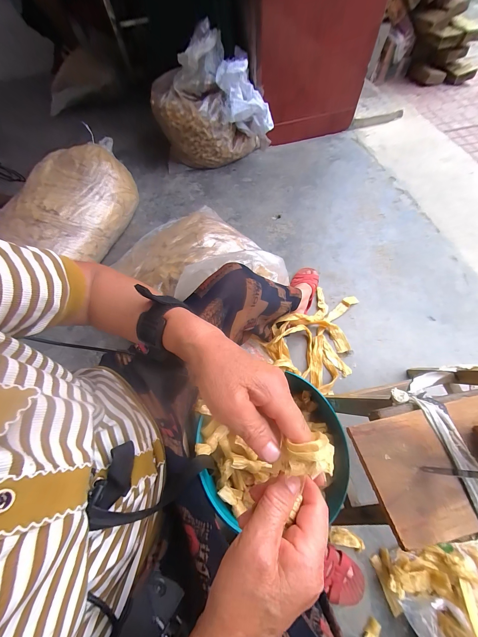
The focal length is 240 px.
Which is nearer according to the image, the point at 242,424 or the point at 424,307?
the point at 242,424

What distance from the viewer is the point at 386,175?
3.746 feet

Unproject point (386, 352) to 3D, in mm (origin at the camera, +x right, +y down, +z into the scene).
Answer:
(461, 106, 743)

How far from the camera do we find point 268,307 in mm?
574

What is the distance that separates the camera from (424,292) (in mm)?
833

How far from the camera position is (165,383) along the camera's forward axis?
38.9cm

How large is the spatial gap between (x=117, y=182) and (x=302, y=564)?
3.873 feet

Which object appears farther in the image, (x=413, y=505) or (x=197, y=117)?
(x=197, y=117)

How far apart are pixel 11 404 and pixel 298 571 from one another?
214 mm

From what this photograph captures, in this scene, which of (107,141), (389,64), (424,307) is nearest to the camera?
(424,307)

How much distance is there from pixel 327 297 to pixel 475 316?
18.21 inches

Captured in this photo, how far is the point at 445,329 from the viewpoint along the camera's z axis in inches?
29.62

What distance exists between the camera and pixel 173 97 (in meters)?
1.049

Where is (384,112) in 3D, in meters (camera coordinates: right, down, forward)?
(0.816, -1.155, 1.333)

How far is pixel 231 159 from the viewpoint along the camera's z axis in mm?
1192

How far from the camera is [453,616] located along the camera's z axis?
452mm

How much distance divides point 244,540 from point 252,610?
3.3cm

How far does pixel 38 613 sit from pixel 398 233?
4.025 ft

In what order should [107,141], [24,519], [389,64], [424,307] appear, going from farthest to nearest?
[389,64] → [107,141] → [424,307] → [24,519]

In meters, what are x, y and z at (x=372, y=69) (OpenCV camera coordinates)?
(0.894, -1.674, 1.600)

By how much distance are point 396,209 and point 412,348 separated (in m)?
0.638

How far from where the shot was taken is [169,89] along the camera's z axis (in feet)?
3.411

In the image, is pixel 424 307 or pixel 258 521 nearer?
pixel 258 521
